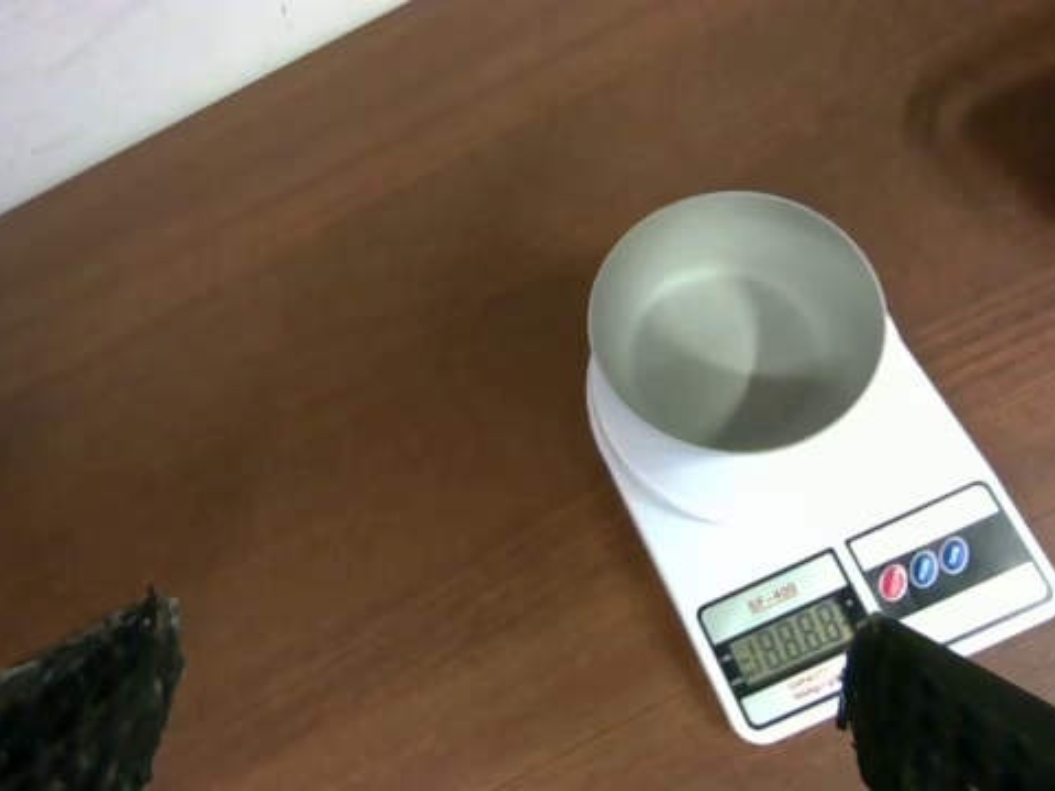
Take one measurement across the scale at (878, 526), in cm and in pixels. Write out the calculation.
Physical span ≈ 15.2 cm
Edges: (657, 566), (956, 423)
Apparent span = sqrt((956 - 657)^2 + (566 - 423)^2) = 331 px
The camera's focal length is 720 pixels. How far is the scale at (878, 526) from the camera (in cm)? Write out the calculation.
Depth = focal length * physical span / apparent span = 720 * 15.2 / 331 = 33.1 cm
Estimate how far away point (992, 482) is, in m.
0.317
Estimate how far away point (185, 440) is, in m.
0.422
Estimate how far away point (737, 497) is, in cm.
31.9
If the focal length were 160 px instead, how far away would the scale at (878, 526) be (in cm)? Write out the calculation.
Depth = focal length * physical span / apparent span = 160 * 15.2 / 331 = 7.3 cm
